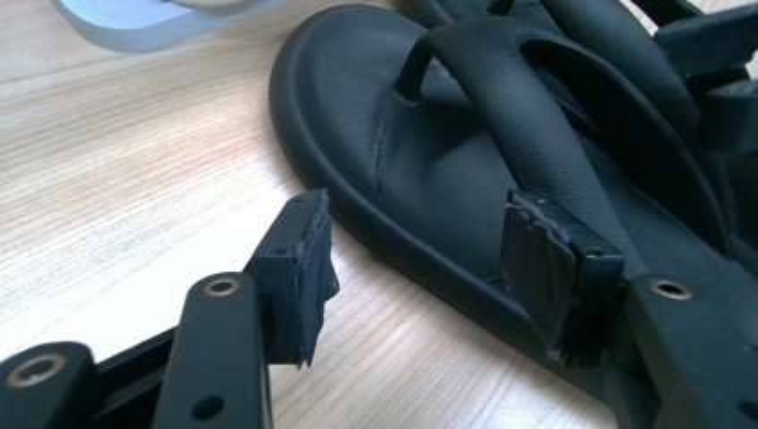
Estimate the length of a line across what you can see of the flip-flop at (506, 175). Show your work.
Physical size ~ 12.2 cm
Opposite edges: (429, 288), (590, 53)
Size in pixels = sqrt((590 - 429)**2 + (288 - 53)**2) = 285 px
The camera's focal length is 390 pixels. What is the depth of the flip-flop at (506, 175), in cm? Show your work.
Distance from the camera = focal length * physical size / size in pixels = 390 * 12.2 / 285 = 16.7 cm
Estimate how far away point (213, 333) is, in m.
0.06
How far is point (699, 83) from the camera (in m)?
0.18
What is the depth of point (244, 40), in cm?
18.3
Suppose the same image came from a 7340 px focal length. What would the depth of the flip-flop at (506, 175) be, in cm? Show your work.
Distance from the camera = focal length * physical size / size in pixels = 7340 * 12.2 / 285 = 314.2 cm
